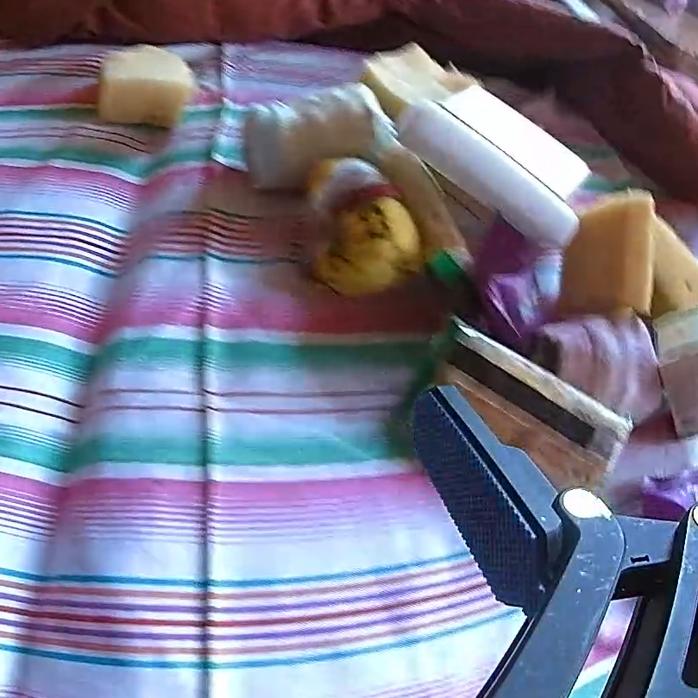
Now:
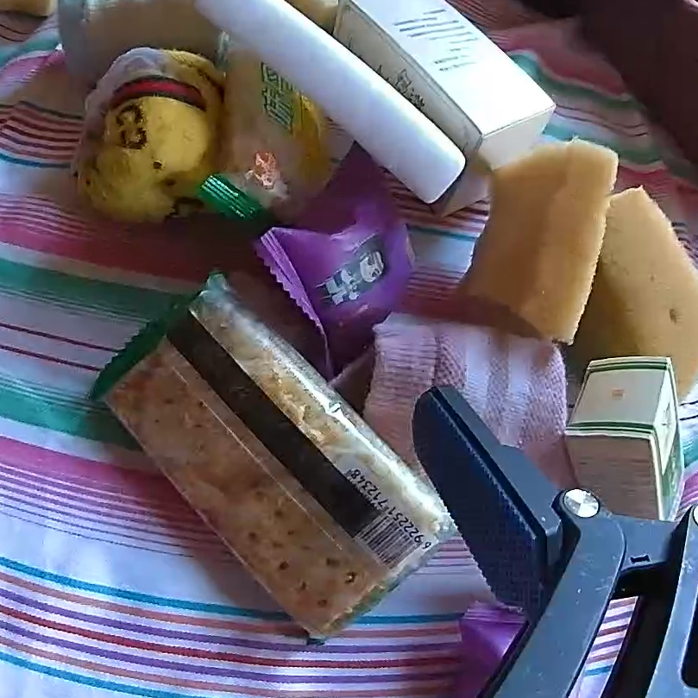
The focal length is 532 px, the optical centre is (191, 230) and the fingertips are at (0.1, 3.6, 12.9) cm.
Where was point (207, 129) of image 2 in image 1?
[410, 218]
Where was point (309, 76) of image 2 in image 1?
[490, 179]
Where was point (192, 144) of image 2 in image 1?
[411, 230]
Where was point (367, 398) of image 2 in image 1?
[562, 371]
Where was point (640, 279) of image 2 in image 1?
[666, 268]
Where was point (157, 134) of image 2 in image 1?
[393, 225]
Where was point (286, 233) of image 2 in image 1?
[499, 282]
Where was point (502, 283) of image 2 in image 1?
[604, 288]
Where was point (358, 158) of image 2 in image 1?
[504, 226]
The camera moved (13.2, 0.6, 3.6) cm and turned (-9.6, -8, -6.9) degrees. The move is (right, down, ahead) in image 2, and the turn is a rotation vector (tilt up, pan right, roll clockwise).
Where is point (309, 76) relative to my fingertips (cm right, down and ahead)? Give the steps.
In image 1: (490, 179)
Lens distortion: too large to triangulate
Depth by eye ≈ 14.9 cm
Right of the camera ≈ 3.5 cm
Down from the camera ≈ -4.5 cm
Offset = (right, down, depth) - fingertips = (3.5, -4.5, 14.9) - (0.1, 3.6, 12.9) = (3.4, -8.1, 2.0) cm
Between the fingers? no
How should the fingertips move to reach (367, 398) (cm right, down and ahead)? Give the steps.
In image 1: (562, 371)
Lens distortion: too large to triangulate
Depth by eye ≈ 13.5 cm
Right of the camera ≈ 4.8 cm
Down from the camera ≈ 4.6 cm
Offset = (right, down, depth) - fingertips = (4.8, 4.6, 13.5) - (0.1, 3.6, 12.9) = (4.7, 1.0, 0.6) cm
Between the fingers? maybe
